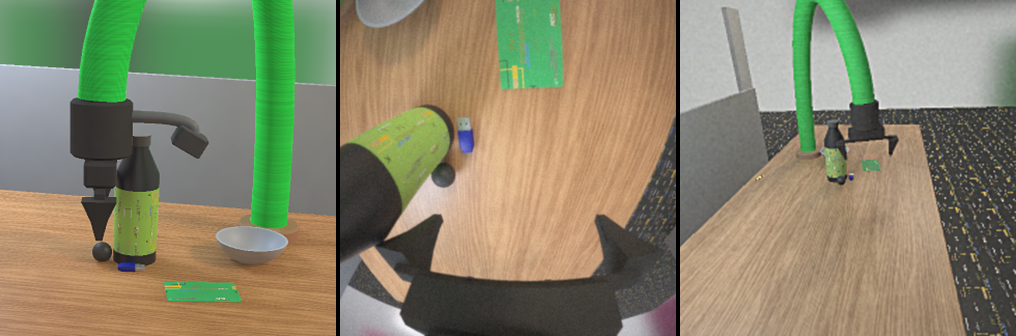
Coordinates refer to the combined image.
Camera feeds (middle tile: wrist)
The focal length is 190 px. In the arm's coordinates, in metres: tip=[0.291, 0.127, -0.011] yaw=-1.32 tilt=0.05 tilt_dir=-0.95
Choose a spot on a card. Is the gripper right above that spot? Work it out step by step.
Card: pixel (529, 43)
Spot straight below the gripper: (517, 167)
Gap right in the picture ≈ 0.015 m
Gap up in the picture ≈ 0.117 m
Picture right, in the arm's axes = (cos(yaw), sin(yaw)) = (cos(-1.32), sin(-1.32)) = (0.248, -0.969)
Picture up, in the arm's axes = (-sin(yaw), cos(yaw)) = (0.969, 0.248)
Move = gap right × picture right + gap up × picture up = 0.015 × (0.248, -0.969) + 0.117 × (0.969, 0.248) = (0.117, 0.014) m
Target = tip + move = (0.291, 0.127) + (0.117, 0.014) = (0.408, 0.141) m
Length of the move = √(0.117² + 0.014²) = 0.118 m
Lined up (within 0.02 m)? 0.118 ≥ 0.02, so no
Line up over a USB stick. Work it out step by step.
USB stick: pixel (465, 134)
Spot straight below the gripper: (517, 167)
Gap right in the picture ≈ -0.046 m
Gap up in the picture ≈ 0.040 m
Picture right, in the arm's axes = (cos(yaw), sin(yaw)) = (cos(-1.32), sin(-1.32)) = (0.248, -0.969)
Picture up, in the arm's axes = (-sin(yaw), cos(yaw)) = (0.969, 0.248)
Move = gap right × picture right + gap up × picture up = -0.046 × (0.248, -0.969) + 0.040 × (0.969, 0.248) = (0.027, 0.054) m
Target = tip + move = (0.291, 0.127) + (0.027, 0.054) = (0.318, 0.181) m
Length of the move = √(0.027² + 0.054²) = 0.060 m
Lined up already (within 0.02 m)? 0.060 ≥ 0.02, so no
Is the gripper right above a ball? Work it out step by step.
Ball: pixel (444, 175)
Spot straight below the gripper: (517, 167)
Gap right in the picture ≈ -0.069 m
Gap up in the picture ≈ 0.006 m (measured parallel to the ground, though from here the point appears below the landing spot)
Picture right, in the arm's axes = (cos(yaw), sin(yaw)) = (cos(-1.32), sin(-1.32)) = (0.248, -0.969)
Picture up, in the arm's axes = (-sin(yaw), cos(yaw)) = (0.969, 0.248)
Move = gap right × picture right + gap up × picture up = -0.069 × (0.248, -0.969) + 0.006 × (0.969, 0.248) = (-0.011, 0.068) m
Target = tip + move = (0.291, 0.127) + (-0.011, 0.068) = (0.280, 0.195) m
Length of the move = √((-0.011)² + 0.068²) = 0.069 m
Lined up (within 0.02 m)? 0.069 ≥ 0.02, so no
